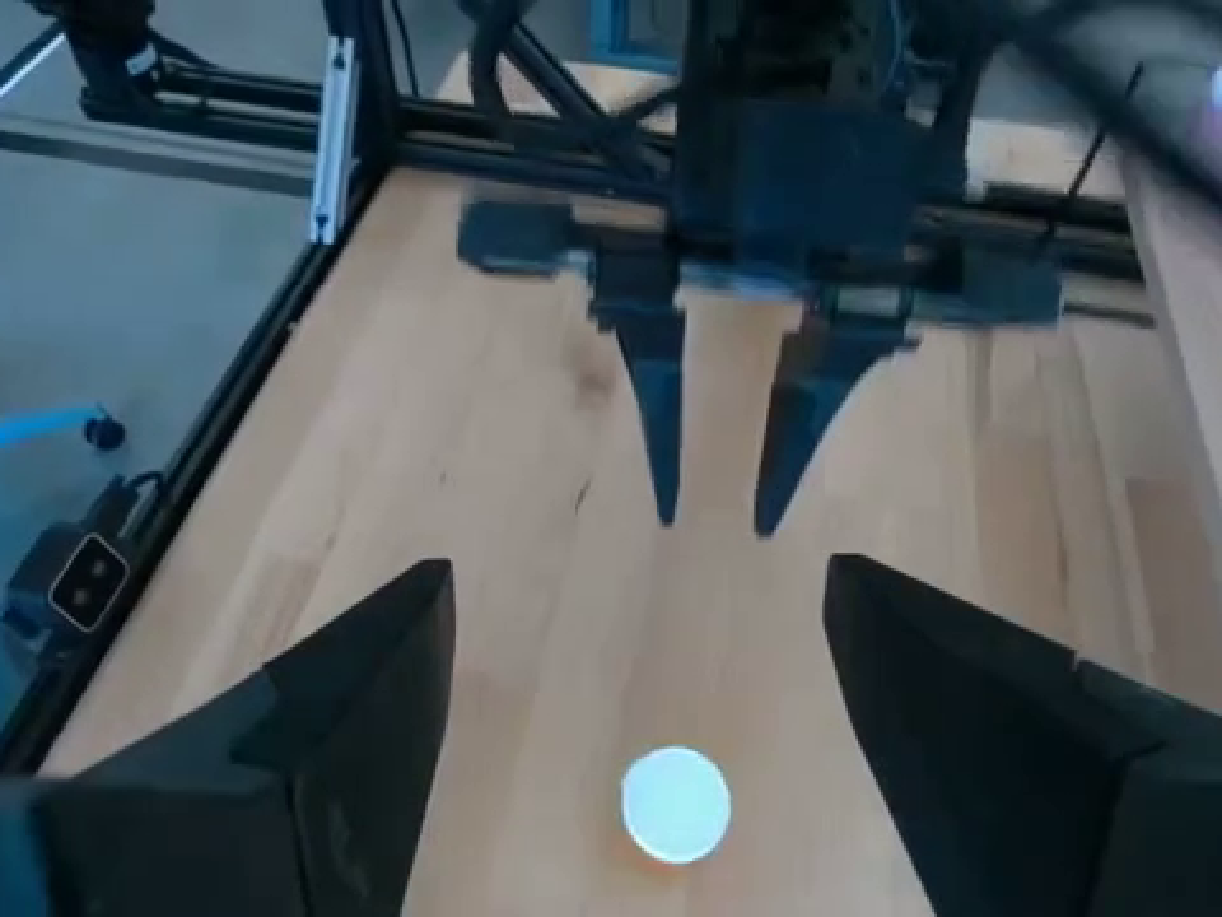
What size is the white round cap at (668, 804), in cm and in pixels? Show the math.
Real span ≈ 4.6 cm
Edges: (622, 804), (729, 804)
Span in the image = 729 − 622 = 107 px
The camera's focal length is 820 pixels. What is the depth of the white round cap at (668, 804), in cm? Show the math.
Depth = focal length × real span / span in the image = 820 × 4.6 / 107 = 35.3 cm
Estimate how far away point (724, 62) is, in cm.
23.8
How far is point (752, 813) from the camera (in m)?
0.410
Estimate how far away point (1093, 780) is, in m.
0.061
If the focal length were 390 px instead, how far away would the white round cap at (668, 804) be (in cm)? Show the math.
Depth = focal length × real span / span in the image = 390 × 4.6 / 107 = 16.8 cm
